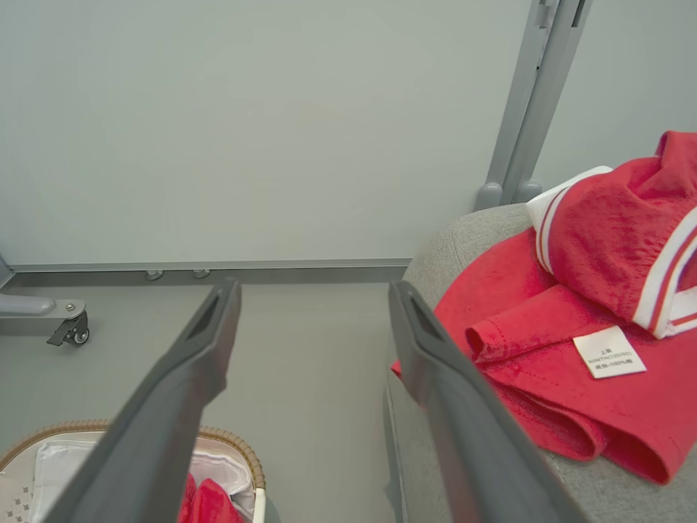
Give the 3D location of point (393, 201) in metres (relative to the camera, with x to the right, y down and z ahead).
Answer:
(0.079, -0.107, 0.675)

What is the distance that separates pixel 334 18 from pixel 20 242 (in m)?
0.722

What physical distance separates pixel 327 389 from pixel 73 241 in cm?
57.4

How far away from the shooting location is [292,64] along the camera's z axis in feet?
1.712

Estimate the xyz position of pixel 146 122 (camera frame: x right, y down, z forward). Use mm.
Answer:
(-319, -221, 548)

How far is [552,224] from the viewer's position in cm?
26.1

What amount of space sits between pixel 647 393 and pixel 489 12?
1.653ft

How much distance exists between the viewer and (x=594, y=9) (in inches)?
20.38

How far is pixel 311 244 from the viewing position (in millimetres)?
720

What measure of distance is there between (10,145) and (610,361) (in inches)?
32.40

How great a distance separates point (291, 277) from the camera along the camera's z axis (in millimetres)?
814

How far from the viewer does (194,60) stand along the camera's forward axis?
19.79 inches

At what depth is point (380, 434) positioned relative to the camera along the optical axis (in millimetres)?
549

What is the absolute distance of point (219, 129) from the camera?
1.861 feet

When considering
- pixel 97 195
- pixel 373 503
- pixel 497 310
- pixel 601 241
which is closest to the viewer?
pixel 601 241

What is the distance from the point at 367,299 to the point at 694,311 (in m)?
0.555

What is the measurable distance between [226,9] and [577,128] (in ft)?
1.819

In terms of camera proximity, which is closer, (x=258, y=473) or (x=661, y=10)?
(x=258, y=473)

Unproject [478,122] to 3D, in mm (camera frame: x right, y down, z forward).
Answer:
(200, -216, 600)

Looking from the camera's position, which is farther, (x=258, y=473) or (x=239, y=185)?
(x=239, y=185)

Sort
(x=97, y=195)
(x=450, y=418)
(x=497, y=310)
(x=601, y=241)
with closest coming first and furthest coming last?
1. (x=450, y=418)
2. (x=601, y=241)
3. (x=497, y=310)
4. (x=97, y=195)

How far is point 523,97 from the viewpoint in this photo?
1.919ft

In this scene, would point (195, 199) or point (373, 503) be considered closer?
point (373, 503)
